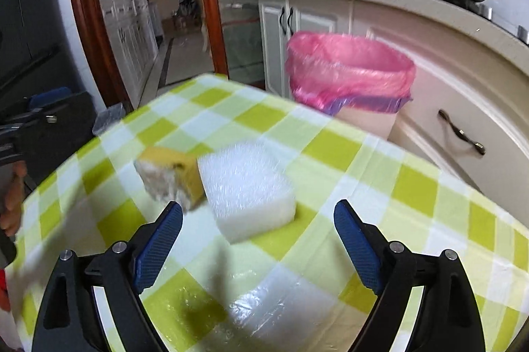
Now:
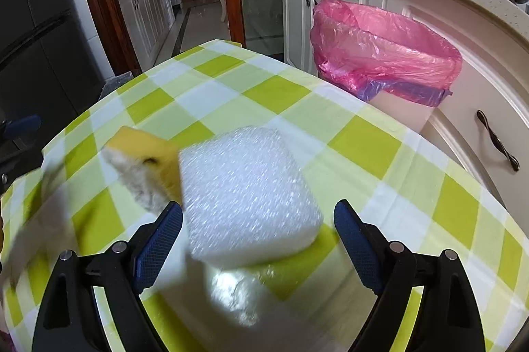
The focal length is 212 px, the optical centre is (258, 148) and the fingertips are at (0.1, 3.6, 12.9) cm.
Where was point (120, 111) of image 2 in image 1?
[131, 138]
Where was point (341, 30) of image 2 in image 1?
[307, 63]
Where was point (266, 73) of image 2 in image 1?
[251, 101]
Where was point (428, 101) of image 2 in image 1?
[386, 109]
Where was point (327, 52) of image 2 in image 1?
[299, 79]
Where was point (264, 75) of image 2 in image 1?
[250, 104]
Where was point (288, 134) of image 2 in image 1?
[271, 146]
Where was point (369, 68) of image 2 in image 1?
[333, 90]
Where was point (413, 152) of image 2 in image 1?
[371, 151]
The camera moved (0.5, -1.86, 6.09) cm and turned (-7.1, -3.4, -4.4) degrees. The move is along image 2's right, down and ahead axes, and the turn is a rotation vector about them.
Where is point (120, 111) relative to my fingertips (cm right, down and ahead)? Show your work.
Same point in image 1: (131, 138)
Lens distortion: too large to triangulate
Depth ≈ 24.4 cm
Right of the camera ≈ -19.0 cm
Down from the camera ≈ -5.1 cm
From the fingertips = (right, down, depth) − fingertips = (-19.0, -5.1, 24.4) − (0.1, 3.6, 12.9) = (-19.1, -8.7, 11.5) cm
Would closing now pinch that exact spot? no
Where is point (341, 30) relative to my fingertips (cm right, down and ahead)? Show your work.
Same point in image 1: (307, 63)
Lens distortion: too large to triangulate
Depth ≈ 20.4 cm
Right of the camera ≈ 9.5 cm
Down from the camera ≈ -13.7 cm
From the fingertips = (right, down, depth) − fingertips = (9.5, -13.7, 20.4) − (0.1, 3.6, 12.9) = (9.4, -17.3, 7.5) cm
Would closing now pinch that exact spot? no
